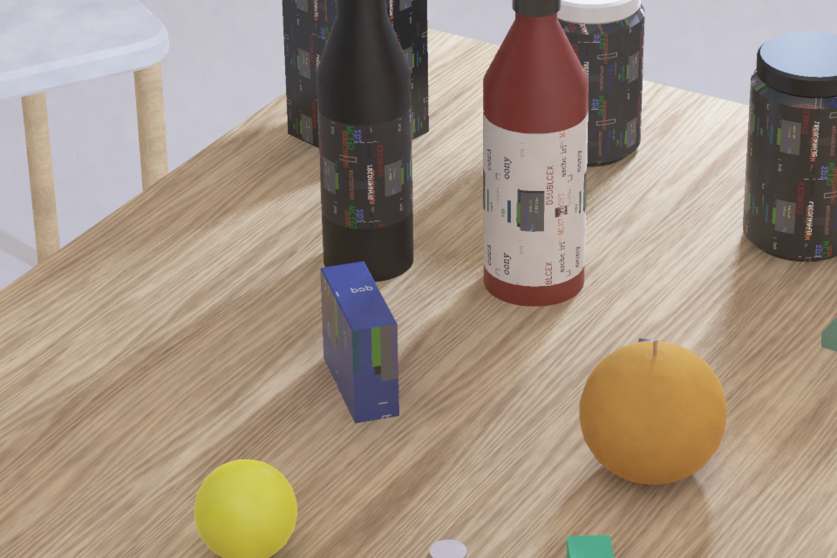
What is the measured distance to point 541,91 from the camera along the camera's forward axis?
160.8cm

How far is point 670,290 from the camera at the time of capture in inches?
66.79

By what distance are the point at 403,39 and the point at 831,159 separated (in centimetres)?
33.0

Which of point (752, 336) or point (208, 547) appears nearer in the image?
point (208, 547)

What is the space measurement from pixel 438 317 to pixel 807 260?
25.1 cm

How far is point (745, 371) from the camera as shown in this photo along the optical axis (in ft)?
5.285

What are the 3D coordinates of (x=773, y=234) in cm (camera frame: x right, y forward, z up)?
(23.3, 171.7, 2.9)

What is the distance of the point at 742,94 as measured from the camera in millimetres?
3506

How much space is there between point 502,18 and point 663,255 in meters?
2.021

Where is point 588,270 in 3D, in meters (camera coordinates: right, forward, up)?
(0.112, 1.720, 0.005)

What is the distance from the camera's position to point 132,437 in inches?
61.34

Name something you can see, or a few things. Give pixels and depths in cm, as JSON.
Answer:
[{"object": "box", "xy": [360, 342], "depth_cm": 153.9}, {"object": "ball", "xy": [245, 510], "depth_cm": 141.4}]

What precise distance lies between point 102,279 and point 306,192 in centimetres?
17.4

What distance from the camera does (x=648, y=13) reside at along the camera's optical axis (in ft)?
12.252

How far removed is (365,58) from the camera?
1.638 metres

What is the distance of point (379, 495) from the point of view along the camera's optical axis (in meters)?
1.502

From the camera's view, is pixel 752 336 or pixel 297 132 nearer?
pixel 752 336

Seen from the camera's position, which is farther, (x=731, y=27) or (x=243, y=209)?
(x=731, y=27)
